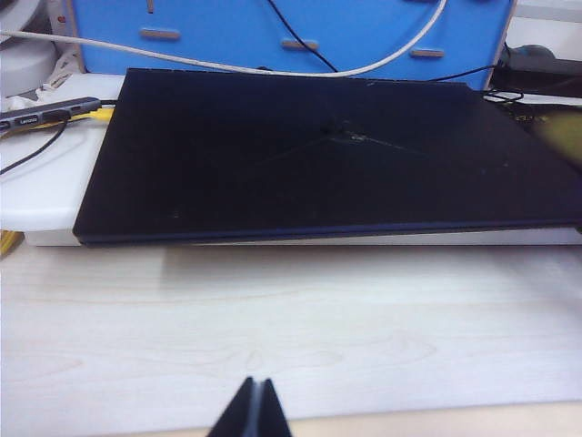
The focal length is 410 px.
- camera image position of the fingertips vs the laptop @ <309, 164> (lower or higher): lower
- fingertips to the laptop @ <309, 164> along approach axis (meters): 0.216
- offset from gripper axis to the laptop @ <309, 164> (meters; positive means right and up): +0.015, -0.031
